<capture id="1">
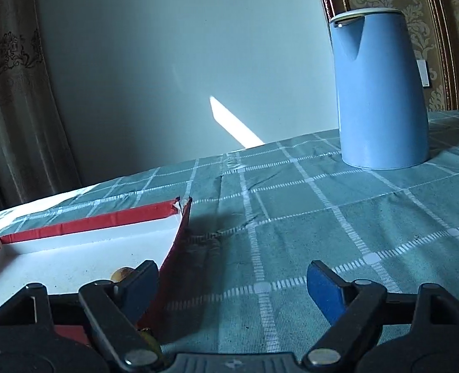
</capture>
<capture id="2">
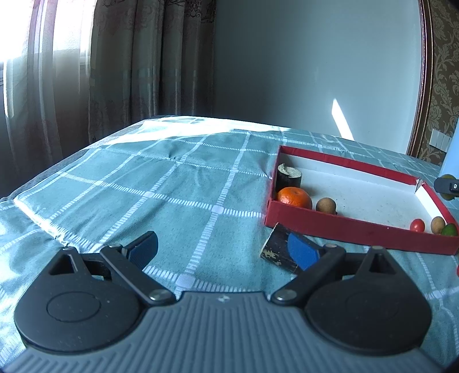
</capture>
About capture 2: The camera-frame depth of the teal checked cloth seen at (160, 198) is 0.254 m.
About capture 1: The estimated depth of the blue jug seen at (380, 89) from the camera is 0.373 m.
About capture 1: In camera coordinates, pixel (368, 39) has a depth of 0.356 m.
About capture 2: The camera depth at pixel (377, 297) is 0.049 m.
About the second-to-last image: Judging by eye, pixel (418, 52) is 0.798 m from the camera.
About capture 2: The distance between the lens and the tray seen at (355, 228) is 0.185 m.
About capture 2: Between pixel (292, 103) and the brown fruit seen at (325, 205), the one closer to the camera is the brown fruit seen at (325, 205).
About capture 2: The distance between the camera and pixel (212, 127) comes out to 0.565 m.
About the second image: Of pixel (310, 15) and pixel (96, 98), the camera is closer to pixel (96, 98).
